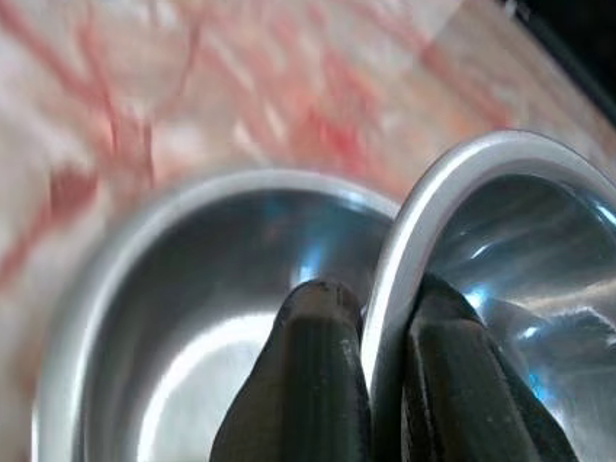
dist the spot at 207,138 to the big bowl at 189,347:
10.7 cm.
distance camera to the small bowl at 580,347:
15.0 cm.
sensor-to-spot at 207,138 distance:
24.6 cm.
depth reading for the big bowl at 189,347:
16.5 cm.
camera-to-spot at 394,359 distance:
7.9 cm.
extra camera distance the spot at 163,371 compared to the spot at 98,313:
3.8 cm.
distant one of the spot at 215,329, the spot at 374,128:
The spot at 374,128.
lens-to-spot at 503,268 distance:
14.4 cm.
